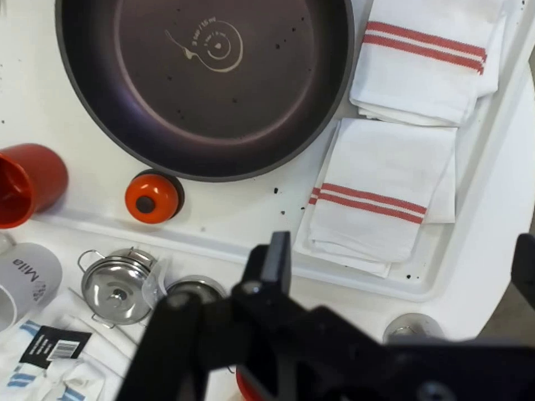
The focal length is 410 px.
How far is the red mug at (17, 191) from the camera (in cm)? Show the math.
Actual span ~ 9.7 cm
Edges: (17, 145), (17, 226)
Apparent span = 226 - 145 = 81 px
Distance from the camera = focal length * actual span / apparent span = 410 * 9.7 / 81 = 49.1 cm
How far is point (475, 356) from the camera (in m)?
0.09
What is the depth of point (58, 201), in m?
0.54
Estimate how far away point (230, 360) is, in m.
0.12
